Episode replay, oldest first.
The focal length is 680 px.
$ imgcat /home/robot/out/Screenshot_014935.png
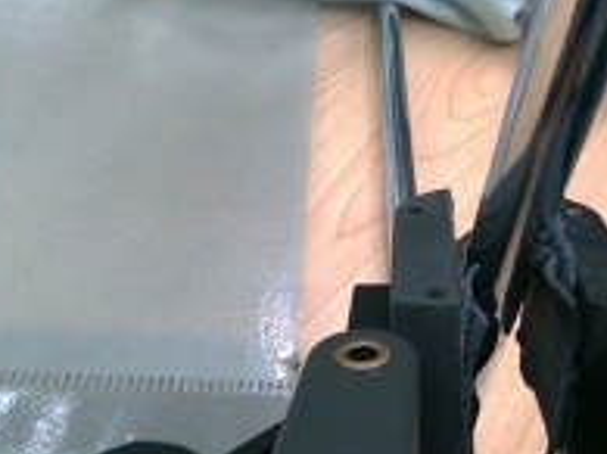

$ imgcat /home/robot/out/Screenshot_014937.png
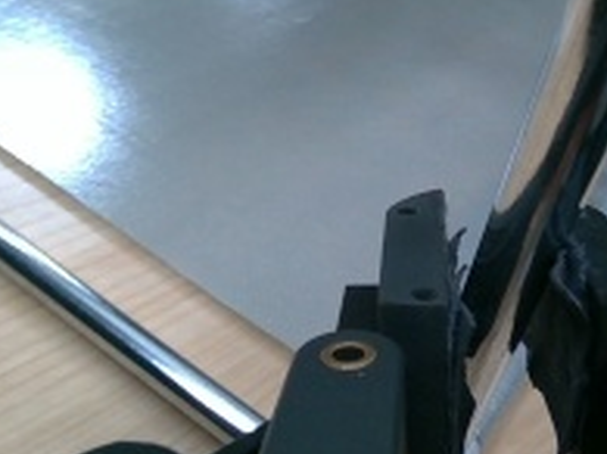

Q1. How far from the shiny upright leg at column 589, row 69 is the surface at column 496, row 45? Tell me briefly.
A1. Estimated: 25.3 centimetres.

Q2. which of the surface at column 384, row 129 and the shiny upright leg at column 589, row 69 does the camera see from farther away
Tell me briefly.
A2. The surface at column 384, row 129 is more distant.

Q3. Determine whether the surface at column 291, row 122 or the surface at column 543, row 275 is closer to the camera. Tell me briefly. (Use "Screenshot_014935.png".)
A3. That's the surface at column 543, row 275.

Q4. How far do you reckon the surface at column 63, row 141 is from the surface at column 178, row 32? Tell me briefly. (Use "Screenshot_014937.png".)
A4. I get 7.8 centimetres.

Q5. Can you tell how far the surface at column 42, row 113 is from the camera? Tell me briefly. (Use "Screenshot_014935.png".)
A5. It's roughly 22.5 centimetres from the lens.

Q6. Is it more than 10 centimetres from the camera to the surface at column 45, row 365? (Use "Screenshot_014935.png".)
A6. yes

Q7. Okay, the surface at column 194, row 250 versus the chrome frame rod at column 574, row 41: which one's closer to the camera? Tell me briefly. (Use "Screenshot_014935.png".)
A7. The chrome frame rod at column 574, row 41, I think.

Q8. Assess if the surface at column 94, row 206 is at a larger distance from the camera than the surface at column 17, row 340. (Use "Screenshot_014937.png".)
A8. yes

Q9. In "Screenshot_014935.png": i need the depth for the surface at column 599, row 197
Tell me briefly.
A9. Its depth is about 21.6 centimetres.

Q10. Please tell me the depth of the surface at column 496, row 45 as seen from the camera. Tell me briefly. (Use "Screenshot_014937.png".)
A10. Somewhere near 30.6 centimetres.

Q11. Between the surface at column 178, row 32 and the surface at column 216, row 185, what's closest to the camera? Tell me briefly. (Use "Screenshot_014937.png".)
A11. The surface at column 216, row 185, by the look of it.

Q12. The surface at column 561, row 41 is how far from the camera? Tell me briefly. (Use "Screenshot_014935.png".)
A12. Maybe 7.3 centimetres.

